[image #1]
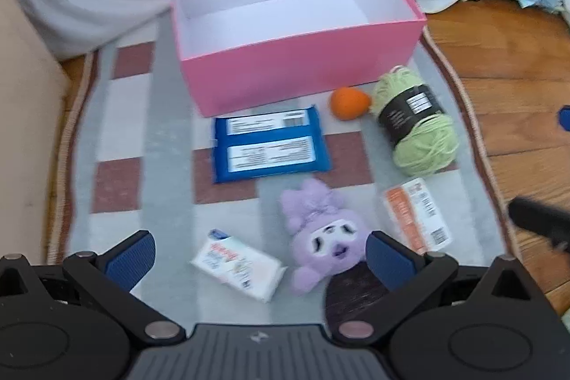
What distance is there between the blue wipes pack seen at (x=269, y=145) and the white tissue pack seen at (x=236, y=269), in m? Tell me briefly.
The distance is about 0.14 m.

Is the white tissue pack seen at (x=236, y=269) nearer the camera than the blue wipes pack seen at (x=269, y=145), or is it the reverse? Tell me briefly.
The white tissue pack sits closer.

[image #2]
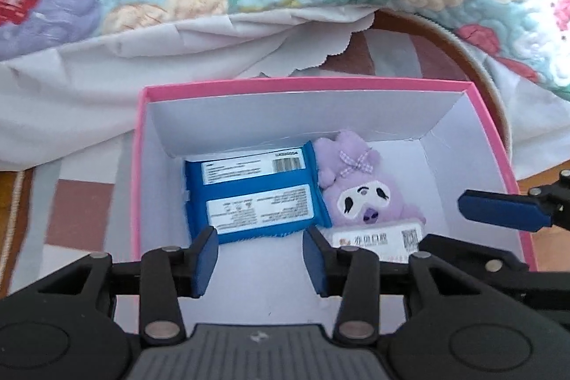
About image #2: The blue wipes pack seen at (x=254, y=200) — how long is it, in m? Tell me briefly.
Around 0.12 m long.

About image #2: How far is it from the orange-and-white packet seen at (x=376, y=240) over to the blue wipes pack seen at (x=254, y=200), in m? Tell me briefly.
Estimated: 0.11 m.

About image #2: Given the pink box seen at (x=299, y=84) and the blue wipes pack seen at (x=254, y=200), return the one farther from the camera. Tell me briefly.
Looks like the blue wipes pack.

